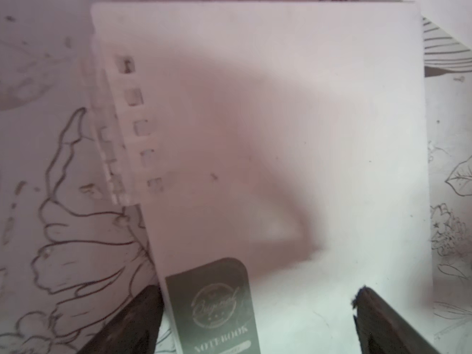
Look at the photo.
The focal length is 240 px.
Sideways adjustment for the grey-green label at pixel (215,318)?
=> Maybe 20 millimeters to the left.
